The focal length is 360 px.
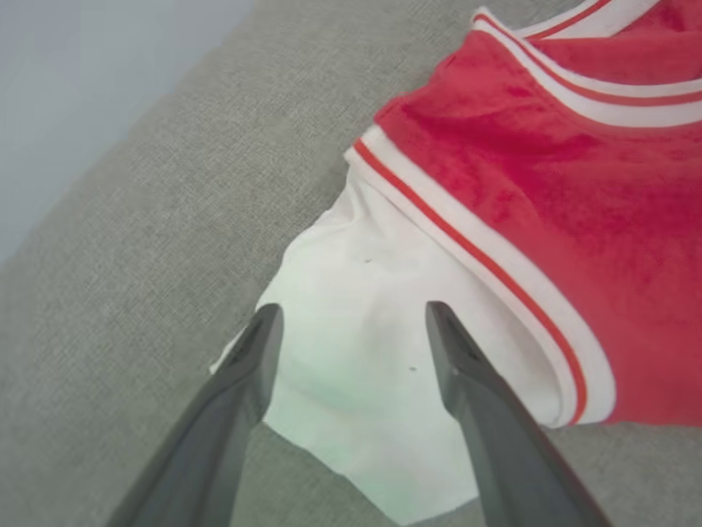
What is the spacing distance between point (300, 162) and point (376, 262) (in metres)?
0.086

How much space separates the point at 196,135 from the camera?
220mm

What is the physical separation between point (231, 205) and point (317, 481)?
141 mm

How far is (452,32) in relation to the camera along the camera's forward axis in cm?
20.8

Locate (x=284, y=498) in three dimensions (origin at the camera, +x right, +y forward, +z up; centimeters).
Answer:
(-2.8, 15.3, -9.9)

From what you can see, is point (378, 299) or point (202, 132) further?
point (202, 132)

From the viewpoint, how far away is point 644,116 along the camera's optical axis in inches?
5.49

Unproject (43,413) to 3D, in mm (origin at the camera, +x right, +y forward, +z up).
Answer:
(-158, 184, -77)

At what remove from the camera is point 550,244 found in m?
0.132

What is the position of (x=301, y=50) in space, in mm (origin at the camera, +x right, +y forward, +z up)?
(-32, 227, 137)

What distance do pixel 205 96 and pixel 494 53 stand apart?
177 millimetres

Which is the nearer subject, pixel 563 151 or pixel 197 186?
pixel 563 151

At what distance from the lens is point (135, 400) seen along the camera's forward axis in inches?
6.91

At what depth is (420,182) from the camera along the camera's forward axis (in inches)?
5.56

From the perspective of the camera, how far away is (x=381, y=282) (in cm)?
14.1

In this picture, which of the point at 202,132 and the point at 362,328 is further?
the point at 202,132

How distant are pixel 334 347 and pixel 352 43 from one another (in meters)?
0.188

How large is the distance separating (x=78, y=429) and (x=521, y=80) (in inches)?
10.14

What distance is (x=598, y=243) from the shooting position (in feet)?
0.431

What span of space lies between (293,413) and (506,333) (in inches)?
3.33

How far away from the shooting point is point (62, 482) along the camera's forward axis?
6.78 inches
